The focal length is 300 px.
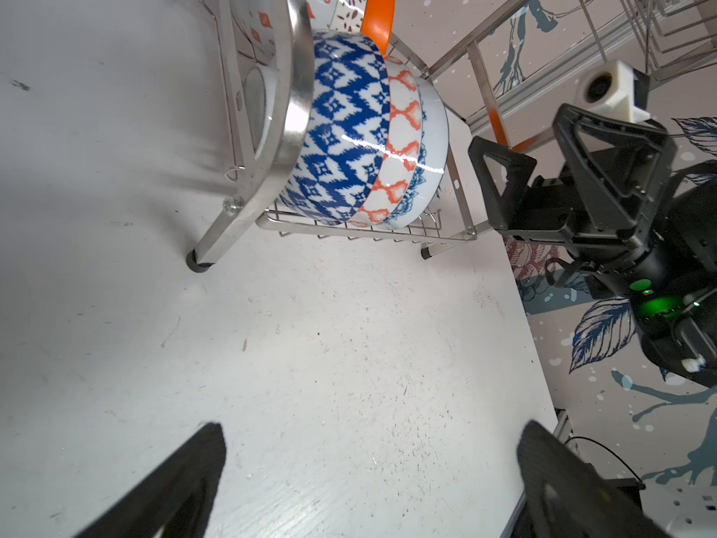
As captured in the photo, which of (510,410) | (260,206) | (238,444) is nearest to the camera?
(260,206)

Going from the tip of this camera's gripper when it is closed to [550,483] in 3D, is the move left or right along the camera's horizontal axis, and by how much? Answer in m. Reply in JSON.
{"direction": "right", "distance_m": 0.047}

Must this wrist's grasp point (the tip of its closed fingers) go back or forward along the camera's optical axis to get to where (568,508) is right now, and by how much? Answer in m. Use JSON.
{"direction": "back", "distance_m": 0.023}

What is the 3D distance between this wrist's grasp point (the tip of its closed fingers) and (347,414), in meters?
0.195

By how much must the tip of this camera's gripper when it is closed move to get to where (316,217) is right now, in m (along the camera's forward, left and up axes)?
(0.108, 0.031, 0.081)

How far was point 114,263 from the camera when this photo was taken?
187mm

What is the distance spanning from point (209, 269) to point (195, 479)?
165 millimetres

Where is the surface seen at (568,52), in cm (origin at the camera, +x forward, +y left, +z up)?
(65.9, -48.0, 46.2)

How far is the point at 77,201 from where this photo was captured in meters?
0.183

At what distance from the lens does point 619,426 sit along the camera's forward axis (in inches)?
25.22

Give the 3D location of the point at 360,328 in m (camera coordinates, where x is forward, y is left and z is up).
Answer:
(0.315, -0.003, -0.058)

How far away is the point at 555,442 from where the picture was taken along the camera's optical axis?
0.080 metres

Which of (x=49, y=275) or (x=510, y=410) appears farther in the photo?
(x=510, y=410)

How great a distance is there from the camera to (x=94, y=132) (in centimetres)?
19.8

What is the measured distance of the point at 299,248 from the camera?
0.287 metres

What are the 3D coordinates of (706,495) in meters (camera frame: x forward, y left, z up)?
(0.332, -0.397, -0.241)

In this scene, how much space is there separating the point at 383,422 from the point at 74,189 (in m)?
0.292

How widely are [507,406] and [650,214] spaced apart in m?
0.401

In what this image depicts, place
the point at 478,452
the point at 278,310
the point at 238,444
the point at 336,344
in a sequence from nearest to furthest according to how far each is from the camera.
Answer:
the point at 238,444, the point at 278,310, the point at 336,344, the point at 478,452

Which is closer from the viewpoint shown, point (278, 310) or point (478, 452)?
point (278, 310)

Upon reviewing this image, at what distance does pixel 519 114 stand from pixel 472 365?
649 millimetres

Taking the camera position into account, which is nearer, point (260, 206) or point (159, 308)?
point (260, 206)

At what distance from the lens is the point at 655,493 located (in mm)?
362

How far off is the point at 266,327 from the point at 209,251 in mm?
76

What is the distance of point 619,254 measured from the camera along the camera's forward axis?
8.96 inches

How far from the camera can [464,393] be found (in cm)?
41.8

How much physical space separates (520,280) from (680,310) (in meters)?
0.563
